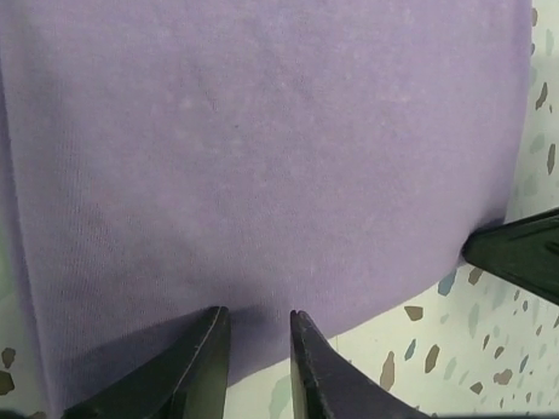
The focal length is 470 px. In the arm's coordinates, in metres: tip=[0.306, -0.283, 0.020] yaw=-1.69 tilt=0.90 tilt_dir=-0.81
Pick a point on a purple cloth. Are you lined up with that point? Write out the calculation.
Purple cloth: at (264, 133)
Going straight down, the gripper lands at: (244, 313)
Error right in the image: about 0.007 m
Error up in the image: about 0.057 m
Image right, in the arm's axes = (cos(yaw), sin(yaw)) = (cos(-1.69), sin(-1.69)) = (-0.119, -0.993)
Image up, in the arm's axes = (-sin(yaw), cos(yaw)) = (0.993, -0.119)
Move = error right * image right + error up * image up = 0.007 * (-0.119, -0.993) + 0.057 * (0.993, -0.119) = (0.056, -0.014) m
Target = tip + move = (0.306, -0.283) + (0.056, -0.014) = (0.362, -0.297) m
Distance to move = sqrt(0.056^2 + (-0.014)^2) = 0.058 m
Lined up (within 0.02 m)? 0.058 >= 0.02, so no
